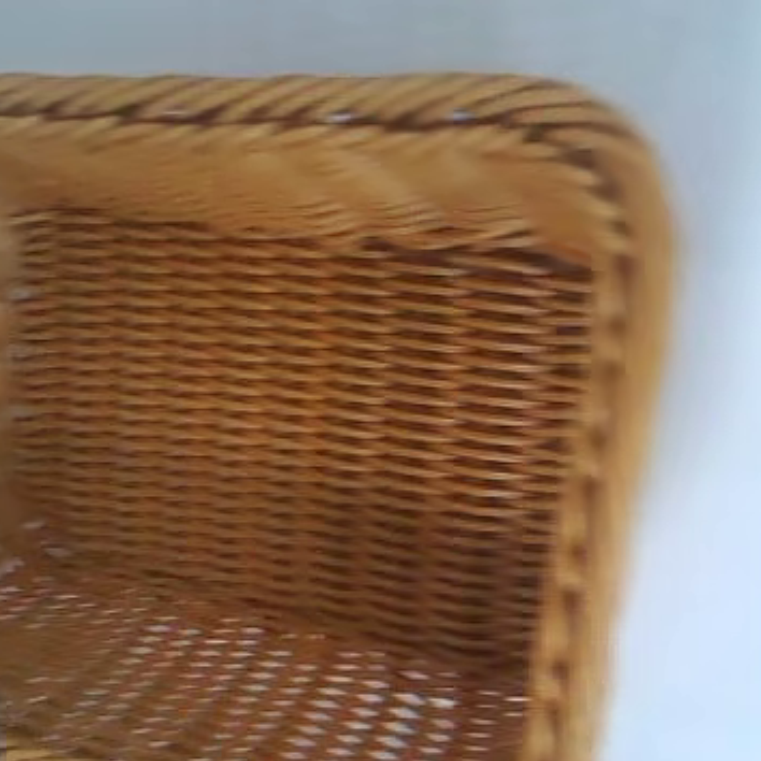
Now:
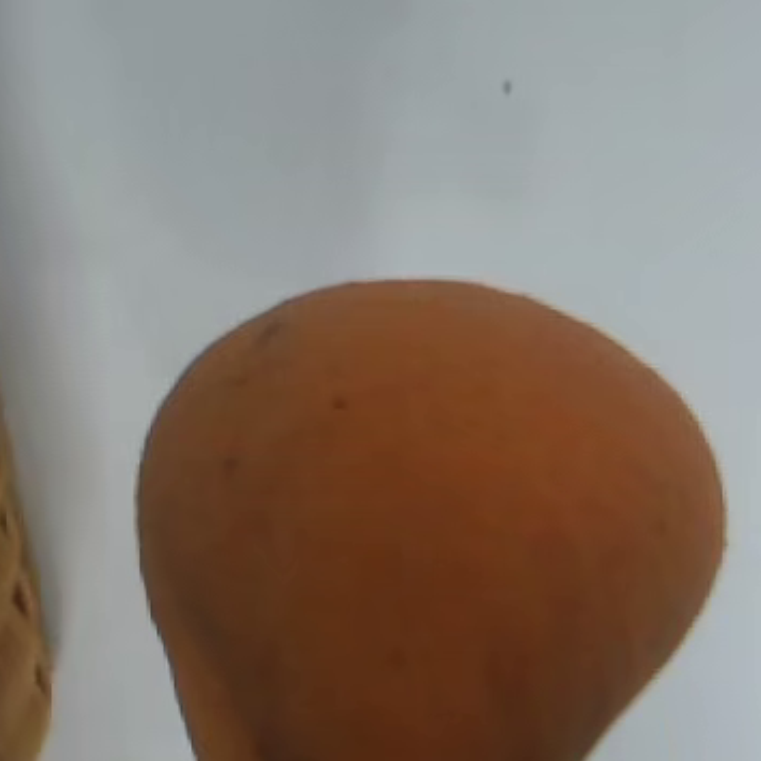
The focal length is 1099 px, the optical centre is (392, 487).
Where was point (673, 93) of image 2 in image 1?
out of view
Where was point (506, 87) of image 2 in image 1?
out of view
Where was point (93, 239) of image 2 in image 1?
out of view
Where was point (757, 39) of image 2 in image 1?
out of view
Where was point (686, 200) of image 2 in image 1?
out of view
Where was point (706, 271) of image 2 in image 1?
out of view
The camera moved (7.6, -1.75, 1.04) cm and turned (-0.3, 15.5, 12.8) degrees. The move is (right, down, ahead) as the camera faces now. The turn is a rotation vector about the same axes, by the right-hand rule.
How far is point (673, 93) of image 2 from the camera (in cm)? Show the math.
In image 1: out of view, so can't triangulate
Depth ≈ 24.6 cm
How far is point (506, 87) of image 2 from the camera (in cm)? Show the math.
In image 1: out of view, so can't triangulate
Depth ≈ 25.0 cm
